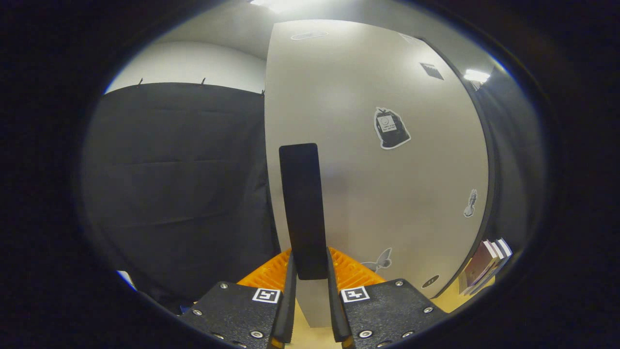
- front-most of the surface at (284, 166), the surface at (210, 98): surface at (284, 166)
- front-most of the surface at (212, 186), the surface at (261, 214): surface at (212, 186)
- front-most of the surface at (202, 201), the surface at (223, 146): surface at (202, 201)
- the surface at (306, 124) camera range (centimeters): 15.6
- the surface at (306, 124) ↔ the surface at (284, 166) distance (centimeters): 7.1
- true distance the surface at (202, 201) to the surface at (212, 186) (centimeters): 12.7
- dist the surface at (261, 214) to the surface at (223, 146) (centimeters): 58.8
